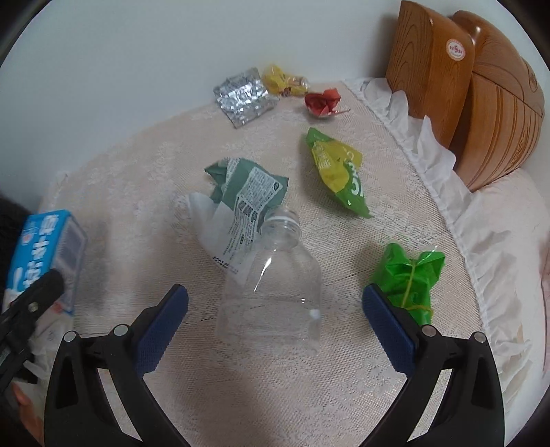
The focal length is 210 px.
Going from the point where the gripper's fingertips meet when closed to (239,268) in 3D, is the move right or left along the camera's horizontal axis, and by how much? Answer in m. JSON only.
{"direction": "left", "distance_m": 0.027}

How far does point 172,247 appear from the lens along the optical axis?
185 mm

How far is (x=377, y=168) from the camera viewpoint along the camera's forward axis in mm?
208

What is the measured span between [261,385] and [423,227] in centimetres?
20.5

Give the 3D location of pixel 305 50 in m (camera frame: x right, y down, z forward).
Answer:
(0.046, -0.258, 0.229)

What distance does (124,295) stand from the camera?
0.545ft

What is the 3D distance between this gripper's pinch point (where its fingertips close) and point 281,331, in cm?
4.9

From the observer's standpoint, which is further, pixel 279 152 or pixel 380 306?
pixel 279 152

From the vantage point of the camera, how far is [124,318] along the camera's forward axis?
0.513ft

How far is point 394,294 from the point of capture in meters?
0.12

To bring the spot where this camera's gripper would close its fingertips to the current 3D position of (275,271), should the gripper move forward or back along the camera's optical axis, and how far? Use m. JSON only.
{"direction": "forward", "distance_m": 0.036}

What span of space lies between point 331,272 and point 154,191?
0.670ft

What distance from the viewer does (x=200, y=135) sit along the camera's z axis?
245mm

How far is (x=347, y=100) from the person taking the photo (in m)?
0.26

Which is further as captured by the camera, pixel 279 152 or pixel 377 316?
pixel 279 152

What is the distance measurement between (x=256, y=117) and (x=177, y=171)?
122mm

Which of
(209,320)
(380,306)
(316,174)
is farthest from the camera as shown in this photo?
(316,174)

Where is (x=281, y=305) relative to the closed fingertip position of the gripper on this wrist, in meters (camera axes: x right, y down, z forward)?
(0.005, 0.025, 0.027)

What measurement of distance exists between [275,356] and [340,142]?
8.69 inches

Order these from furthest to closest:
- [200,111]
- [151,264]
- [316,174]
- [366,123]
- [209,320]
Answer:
[200,111] → [366,123] → [316,174] → [151,264] → [209,320]

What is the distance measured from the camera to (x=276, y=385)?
0.13 m

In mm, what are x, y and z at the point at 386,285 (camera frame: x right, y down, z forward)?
(78, 41, 129)

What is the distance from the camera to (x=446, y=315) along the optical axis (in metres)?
0.13

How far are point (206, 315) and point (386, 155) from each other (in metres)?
0.25

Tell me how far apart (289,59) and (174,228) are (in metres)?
0.28

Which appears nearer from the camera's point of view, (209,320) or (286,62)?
(209,320)

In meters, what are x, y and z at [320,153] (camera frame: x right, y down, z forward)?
(0.043, -0.068, 0.186)
